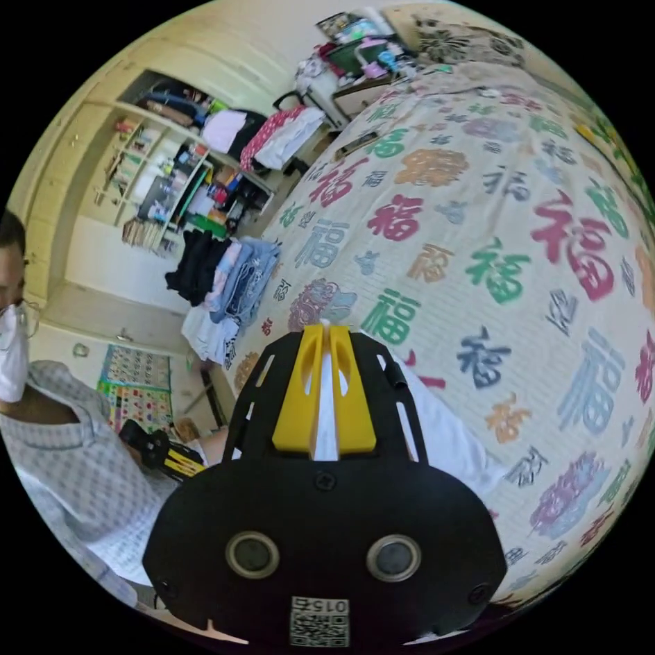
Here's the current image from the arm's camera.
From where this photo was taken, how far away is point (x=350, y=256)?
Answer:
around 0.38 m
What's the range from the camera to point (x=267, y=429)?
Answer:
around 0.06 m
Distance of point (x=227, y=182) relative to point (x=267, y=429)?
Answer:
around 2.05 m
